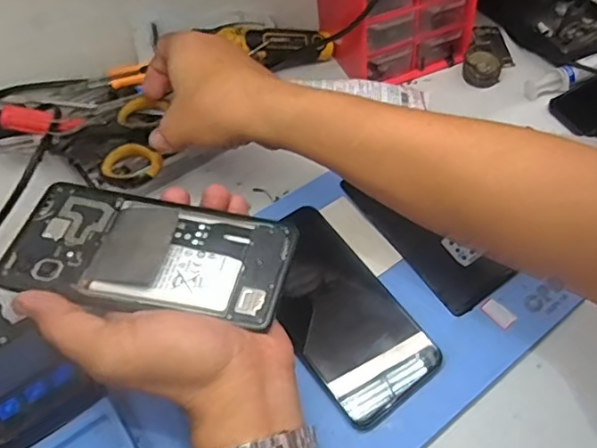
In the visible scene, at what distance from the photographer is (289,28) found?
22.39 inches

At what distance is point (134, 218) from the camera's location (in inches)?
14.71

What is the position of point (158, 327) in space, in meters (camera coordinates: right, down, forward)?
(-0.065, 0.050, 0.297)

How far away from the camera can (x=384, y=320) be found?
393 millimetres

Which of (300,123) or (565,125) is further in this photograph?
(565,125)

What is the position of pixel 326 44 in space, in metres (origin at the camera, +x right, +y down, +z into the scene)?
(0.030, -0.178, 0.551)

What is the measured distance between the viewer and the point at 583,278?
291 millimetres

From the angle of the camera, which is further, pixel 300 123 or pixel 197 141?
pixel 197 141

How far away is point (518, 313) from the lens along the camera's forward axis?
1.281ft

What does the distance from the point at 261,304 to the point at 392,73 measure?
31.2cm

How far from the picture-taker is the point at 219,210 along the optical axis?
37.6 cm

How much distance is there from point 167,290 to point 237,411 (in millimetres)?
87

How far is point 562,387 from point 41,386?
333mm

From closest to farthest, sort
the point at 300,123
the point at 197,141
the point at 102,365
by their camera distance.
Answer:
the point at 102,365, the point at 300,123, the point at 197,141

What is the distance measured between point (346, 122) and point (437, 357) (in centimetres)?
17.3

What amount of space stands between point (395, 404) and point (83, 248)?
8.51 inches

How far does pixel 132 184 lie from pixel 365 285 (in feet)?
0.620

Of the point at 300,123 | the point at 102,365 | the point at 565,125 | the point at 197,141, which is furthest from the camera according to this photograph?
the point at 565,125

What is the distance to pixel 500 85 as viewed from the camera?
53.4 centimetres

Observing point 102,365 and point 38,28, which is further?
point 38,28

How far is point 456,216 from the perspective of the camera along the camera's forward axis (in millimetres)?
325

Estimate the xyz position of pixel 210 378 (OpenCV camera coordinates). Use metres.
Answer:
(-0.040, 0.076, 0.294)

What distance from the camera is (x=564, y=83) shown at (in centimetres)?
51.1
